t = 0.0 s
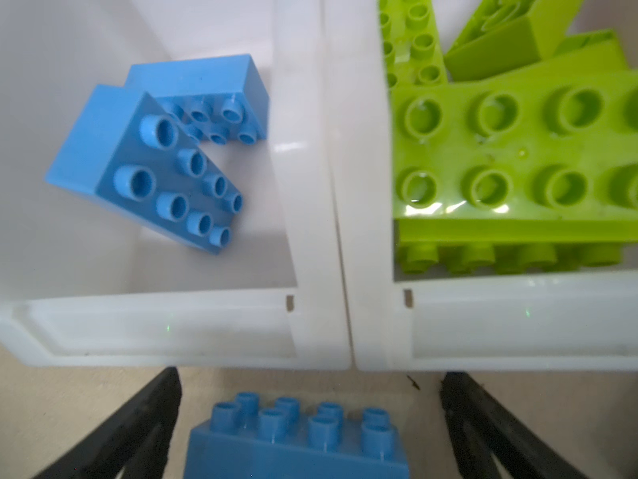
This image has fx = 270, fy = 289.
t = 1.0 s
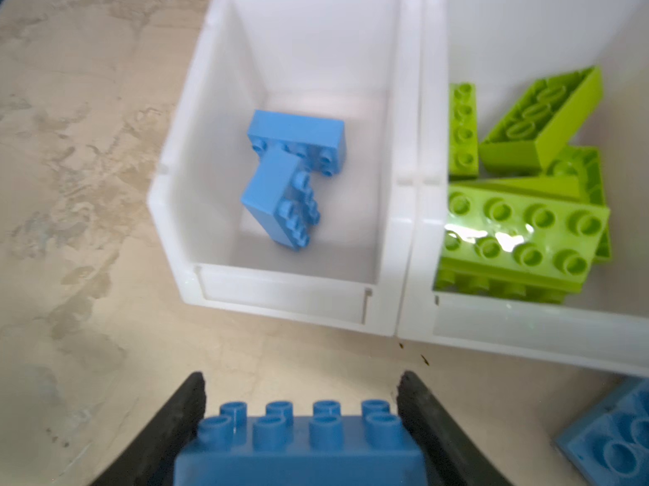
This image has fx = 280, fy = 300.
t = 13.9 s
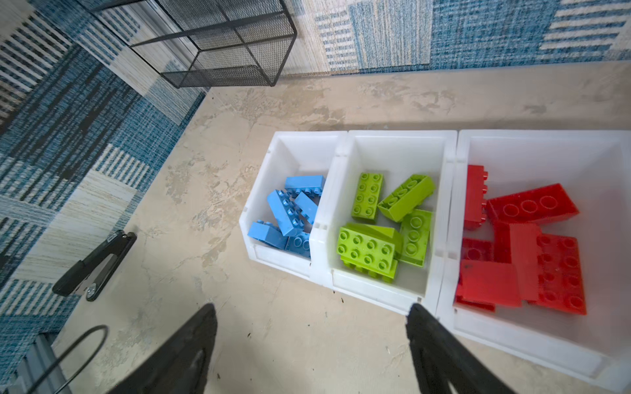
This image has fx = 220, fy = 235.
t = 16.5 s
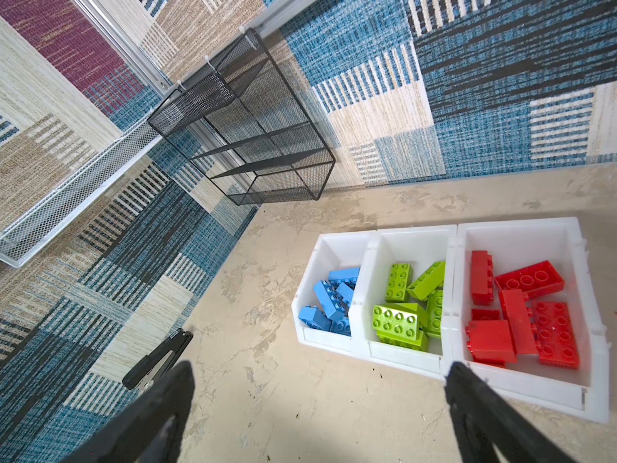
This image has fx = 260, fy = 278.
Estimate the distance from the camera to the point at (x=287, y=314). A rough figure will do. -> 54 centimetres.
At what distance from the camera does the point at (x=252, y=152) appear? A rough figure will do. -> 79 centimetres.
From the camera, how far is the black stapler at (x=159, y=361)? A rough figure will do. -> 65 centimetres.
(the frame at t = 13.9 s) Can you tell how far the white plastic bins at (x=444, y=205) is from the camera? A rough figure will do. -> 21 centimetres.
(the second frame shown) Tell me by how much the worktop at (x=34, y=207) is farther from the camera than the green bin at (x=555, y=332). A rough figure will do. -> 10 centimetres.
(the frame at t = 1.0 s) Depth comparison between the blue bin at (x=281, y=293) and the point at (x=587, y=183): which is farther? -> The point at (x=587, y=183).
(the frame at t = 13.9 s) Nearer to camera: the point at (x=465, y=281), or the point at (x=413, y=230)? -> The point at (x=465, y=281).
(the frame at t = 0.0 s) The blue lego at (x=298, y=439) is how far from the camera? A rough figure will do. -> 8 centimetres.
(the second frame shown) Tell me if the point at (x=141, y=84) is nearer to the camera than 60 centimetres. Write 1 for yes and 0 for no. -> 1
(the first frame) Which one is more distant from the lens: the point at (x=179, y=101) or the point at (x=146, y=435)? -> The point at (x=179, y=101).
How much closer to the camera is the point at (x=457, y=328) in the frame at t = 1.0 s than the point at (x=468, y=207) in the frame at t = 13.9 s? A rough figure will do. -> 10 centimetres.
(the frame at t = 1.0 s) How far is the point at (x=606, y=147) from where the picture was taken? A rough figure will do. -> 17 centimetres.
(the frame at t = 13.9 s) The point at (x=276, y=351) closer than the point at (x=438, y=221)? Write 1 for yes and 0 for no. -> 0
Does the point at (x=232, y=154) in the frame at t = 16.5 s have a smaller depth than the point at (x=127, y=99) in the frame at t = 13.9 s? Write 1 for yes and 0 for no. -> 0
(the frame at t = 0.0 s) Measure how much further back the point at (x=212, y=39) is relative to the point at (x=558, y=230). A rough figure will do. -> 8 centimetres.
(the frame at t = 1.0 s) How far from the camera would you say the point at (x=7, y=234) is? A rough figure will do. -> 23 centimetres.
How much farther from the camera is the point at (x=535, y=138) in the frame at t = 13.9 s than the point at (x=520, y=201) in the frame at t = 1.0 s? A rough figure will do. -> 7 centimetres.
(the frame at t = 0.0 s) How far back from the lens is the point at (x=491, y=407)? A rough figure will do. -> 8 centimetres.
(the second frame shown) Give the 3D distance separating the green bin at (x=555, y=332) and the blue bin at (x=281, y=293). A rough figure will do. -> 12 centimetres.
